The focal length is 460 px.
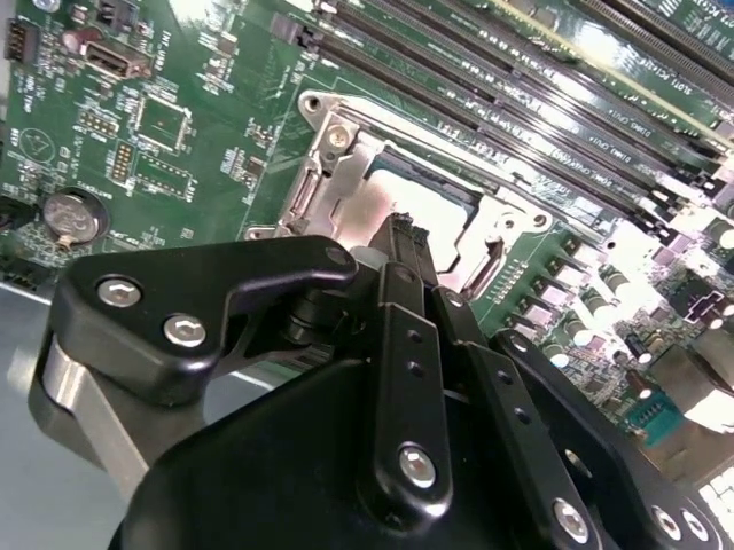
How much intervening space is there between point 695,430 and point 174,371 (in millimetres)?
228

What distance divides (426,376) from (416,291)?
0.122ft

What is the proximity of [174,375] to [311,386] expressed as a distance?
0.023m

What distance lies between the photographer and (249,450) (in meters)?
0.063

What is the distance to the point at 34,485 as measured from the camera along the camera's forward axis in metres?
0.233

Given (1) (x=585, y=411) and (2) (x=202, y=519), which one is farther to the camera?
(1) (x=585, y=411)

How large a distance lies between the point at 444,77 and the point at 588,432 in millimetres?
111

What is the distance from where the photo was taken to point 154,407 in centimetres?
7.2

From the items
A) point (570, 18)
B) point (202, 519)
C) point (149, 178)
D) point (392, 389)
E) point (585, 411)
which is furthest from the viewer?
point (149, 178)

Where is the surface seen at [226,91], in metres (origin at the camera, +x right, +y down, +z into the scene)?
(-0.047, -0.061, 0.153)

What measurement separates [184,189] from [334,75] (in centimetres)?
7.1

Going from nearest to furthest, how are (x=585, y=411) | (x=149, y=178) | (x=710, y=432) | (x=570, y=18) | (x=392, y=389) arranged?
(x=392, y=389), (x=585, y=411), (x=570, y=18), (x=149, y=178), (x=710, y=432)

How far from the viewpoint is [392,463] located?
0.064 metres

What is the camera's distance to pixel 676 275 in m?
0.184

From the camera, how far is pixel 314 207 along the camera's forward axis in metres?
0.166

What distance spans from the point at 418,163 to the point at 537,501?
118mm

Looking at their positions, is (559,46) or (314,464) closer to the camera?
(314,464)

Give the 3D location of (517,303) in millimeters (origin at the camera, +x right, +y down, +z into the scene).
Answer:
(64, 13, 191)

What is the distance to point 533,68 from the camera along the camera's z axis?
0.144m

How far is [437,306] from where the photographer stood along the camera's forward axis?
0.405 feet

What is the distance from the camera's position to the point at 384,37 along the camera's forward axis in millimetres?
140

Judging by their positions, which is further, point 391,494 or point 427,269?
point 427,269

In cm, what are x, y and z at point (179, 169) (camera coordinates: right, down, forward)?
(-6.8, -3.8, 16.7)
